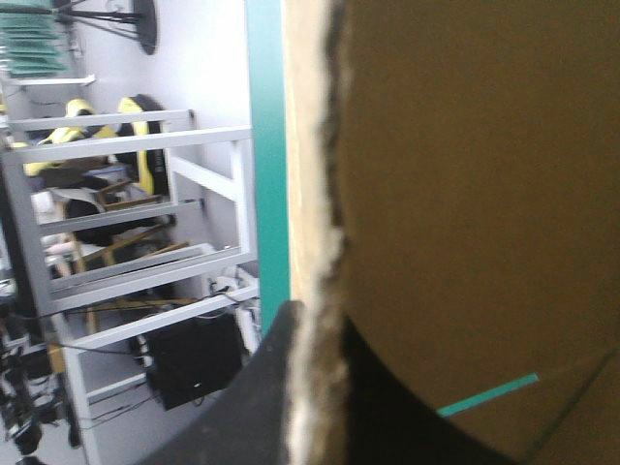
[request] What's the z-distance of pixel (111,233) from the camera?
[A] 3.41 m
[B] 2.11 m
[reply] A
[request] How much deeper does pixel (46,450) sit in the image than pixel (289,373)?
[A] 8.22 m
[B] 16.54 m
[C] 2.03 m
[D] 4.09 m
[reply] C
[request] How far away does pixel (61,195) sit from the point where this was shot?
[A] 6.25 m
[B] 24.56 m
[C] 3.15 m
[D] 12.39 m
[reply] C
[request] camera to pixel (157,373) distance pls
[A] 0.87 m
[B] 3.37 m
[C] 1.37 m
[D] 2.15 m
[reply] D
